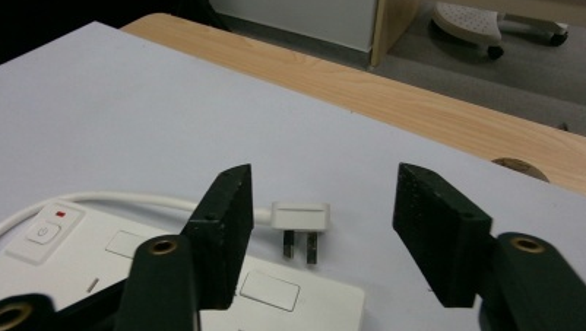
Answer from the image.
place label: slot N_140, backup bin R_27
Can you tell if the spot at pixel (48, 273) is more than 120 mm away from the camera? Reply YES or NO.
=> YES
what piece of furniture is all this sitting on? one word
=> Table
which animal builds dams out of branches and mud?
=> The beaver
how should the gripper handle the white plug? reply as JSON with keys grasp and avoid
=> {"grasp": "close the fingers gently on the sides of the plastic body", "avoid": "squeezing the metal prongs or pulling on the cable"}
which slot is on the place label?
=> The place label gives slot N_140.
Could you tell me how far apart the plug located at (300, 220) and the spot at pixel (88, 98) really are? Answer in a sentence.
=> The real-world distance between the plug located at (300, 220) and the spot at pixel (88, 98) is approximately 284 mm.
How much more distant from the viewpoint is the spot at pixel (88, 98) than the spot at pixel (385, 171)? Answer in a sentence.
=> The distance from the camera to the spot at pixel (88, 98) exceeds that to the spot at pixel (385, 171) by 87 mm.
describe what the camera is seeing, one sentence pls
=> Two black gripper fingers are positioned over a white plug and its cable, next to a white power strip on a pale sheet covering a wooden table.
